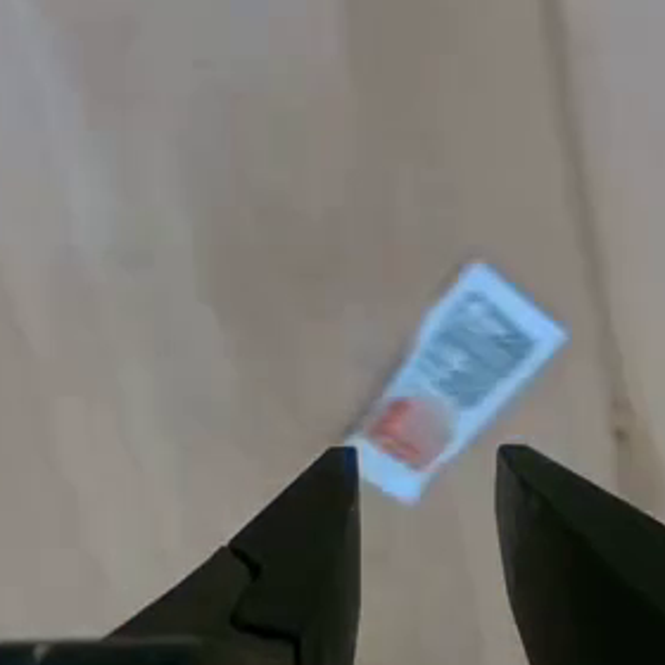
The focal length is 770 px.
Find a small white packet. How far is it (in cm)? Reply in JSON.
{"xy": [490, 338], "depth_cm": 19.6}
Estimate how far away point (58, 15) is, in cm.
16.7
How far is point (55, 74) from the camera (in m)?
0.170
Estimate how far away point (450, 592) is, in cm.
21.1
